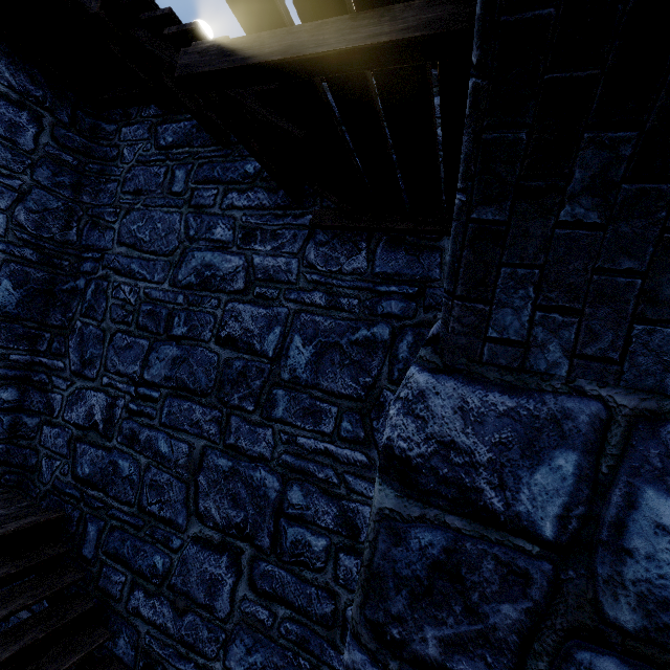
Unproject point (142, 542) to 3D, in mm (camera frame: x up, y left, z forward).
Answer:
(-2481, 2294, 4000)

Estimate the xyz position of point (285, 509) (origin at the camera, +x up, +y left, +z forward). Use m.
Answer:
(-1.79, 0.51, 3.44)

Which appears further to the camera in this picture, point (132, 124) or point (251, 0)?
point (132, 124)

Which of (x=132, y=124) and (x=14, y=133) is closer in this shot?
(x=14, y=133)

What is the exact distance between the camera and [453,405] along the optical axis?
60.2 inches

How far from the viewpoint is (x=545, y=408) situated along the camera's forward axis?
141 centimetres

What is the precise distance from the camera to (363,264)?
3523mm

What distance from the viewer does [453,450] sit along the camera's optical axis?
4.93 feet

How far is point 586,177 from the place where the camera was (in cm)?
126

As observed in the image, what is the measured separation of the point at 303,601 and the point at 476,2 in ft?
14.4

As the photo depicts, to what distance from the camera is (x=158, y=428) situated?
4160mm

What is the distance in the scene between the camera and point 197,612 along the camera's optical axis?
3.62m

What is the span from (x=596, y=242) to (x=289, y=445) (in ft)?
10.1

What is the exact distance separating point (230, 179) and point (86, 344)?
3.15 m

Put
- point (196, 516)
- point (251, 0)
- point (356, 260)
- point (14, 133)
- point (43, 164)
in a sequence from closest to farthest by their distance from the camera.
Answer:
point (251, 0) → point (356, 260) → point (196, 516) → point (14, 133) → point (43, 164)

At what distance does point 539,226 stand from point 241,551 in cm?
394

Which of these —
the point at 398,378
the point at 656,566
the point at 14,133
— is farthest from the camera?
the point at 14,133

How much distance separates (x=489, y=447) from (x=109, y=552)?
4919 millimetres

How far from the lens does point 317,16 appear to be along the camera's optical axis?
1.44 meters

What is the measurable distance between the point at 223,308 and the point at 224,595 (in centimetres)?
313

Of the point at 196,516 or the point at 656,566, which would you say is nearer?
the point at 656,566

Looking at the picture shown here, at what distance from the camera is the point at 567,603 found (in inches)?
50.8

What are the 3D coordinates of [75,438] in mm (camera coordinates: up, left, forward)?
(-1428, 3589, 4641)
